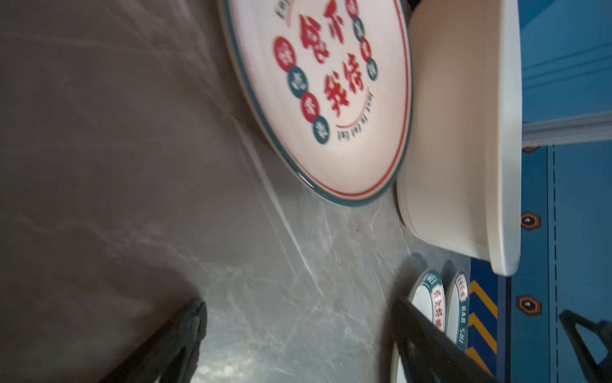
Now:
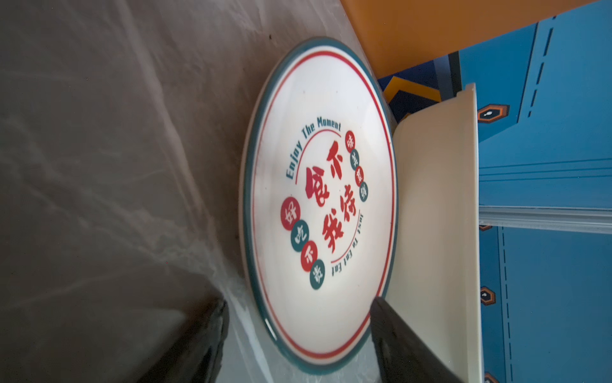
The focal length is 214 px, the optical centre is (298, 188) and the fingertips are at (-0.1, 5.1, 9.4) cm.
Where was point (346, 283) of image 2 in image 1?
[355, 154]
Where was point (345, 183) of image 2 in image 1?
[348, 51]
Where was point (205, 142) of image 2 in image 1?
out of view
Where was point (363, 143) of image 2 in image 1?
[368, 16]
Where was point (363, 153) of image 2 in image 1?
[369, 27]
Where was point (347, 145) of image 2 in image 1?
[349, 9]
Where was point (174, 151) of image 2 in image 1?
out of view
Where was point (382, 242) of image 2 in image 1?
[396, 124]
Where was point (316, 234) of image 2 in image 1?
[316, 90]
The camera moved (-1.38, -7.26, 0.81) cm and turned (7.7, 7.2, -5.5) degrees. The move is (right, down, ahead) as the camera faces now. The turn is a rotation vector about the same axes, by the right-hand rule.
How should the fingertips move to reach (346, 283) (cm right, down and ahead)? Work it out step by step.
Match in image 1: (355, 154)
Lens distortion: small, but non-square pixels can throw off triangulation
Depth by eye ≈ 17.8 cm
Right of the camera ≈ 4.0 cm
Down from the camera ≈ 7.4 cm
Offset = (right, down, depth) − fingertips = (4.0, 7.4, 17.8) − (-0.1, 5.1, 9.4) = (4.1, 2.3, 8.4) cm
Would closing now pinch that exact spot? no
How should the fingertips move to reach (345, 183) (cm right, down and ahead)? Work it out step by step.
Match in image 1: (348, 51)
Lens distortion: small, but non-square pixels can throw off triangulation
Depth by eye ≈ 18.1 cm
Right of the camera = (x − centre x) × depth ÷ focal length = (345 − 298) × 18.1 ÷ 214 = 4.0 cm
Down from the camera = (y − centre y) × depth ÷ focal length = (183 − 188) × 18.1 ÷ 214 = -0.4 cm
Offset = (right, down, depth) − fingertips = (4.0, -0.4, 18.1) − (-0.1, 5.1, 9.4) = (4.1, -5.5, 8.7) cm
Would closing now pinch that exact spot? no
